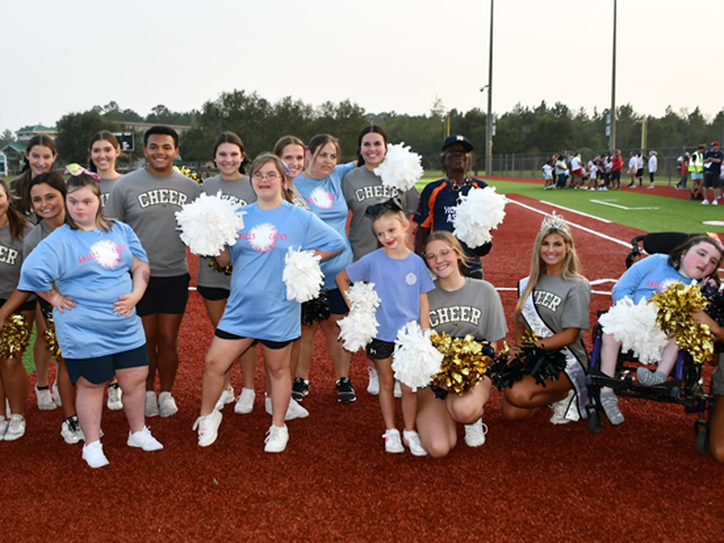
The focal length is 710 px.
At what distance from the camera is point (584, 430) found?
4383mm

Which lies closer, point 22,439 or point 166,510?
point 166,510

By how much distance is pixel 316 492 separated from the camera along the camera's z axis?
11.4 ft

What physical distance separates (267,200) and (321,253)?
44cm

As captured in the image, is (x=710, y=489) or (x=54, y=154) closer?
(x=710, y=489)

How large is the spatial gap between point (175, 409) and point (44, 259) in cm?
146

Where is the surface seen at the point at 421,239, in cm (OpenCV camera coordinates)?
(39, -21, 475)

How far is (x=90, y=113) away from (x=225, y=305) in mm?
59844

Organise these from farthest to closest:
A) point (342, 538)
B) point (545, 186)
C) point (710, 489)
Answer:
1. point (545, 186)
2. point (710, 489)
3. point (342, 538)

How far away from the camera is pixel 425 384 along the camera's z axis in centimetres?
381

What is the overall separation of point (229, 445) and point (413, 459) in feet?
3.49

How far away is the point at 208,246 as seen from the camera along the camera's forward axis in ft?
12.7

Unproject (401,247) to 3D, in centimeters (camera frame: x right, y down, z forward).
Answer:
(22, -14, 406)

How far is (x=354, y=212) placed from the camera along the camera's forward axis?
508 centimetres

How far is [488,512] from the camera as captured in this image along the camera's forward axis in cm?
333

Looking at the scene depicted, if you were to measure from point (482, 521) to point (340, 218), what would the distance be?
7.85 ft

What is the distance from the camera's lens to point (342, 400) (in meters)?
4.85

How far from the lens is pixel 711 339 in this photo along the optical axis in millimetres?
3896

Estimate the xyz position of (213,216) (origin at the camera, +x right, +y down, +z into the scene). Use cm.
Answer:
(-82, -31, 385)

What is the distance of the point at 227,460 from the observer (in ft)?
12.6

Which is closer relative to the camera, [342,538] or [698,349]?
[342,538]

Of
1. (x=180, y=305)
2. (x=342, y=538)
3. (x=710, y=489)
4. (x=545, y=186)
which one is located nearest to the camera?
(x=342, y=538)

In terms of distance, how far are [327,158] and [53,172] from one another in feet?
6.05
